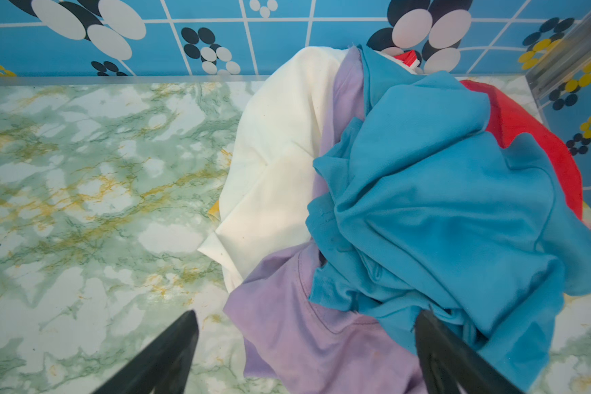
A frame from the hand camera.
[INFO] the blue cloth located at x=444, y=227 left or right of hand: right
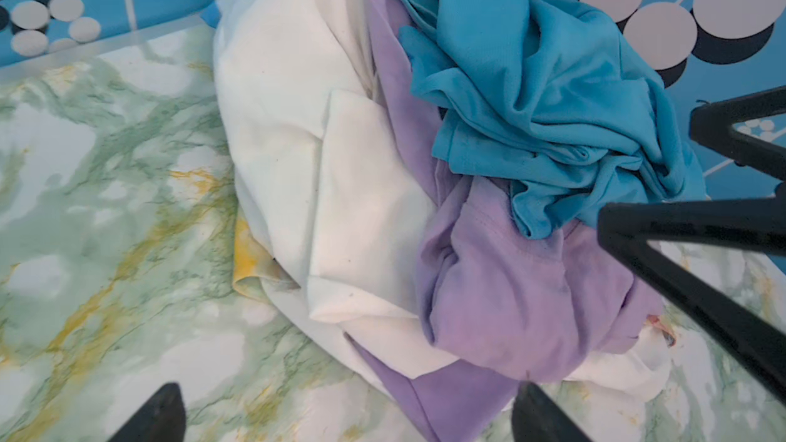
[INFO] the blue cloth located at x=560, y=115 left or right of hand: right
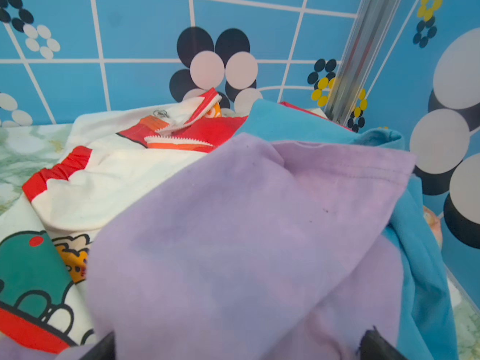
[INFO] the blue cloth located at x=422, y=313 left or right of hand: right
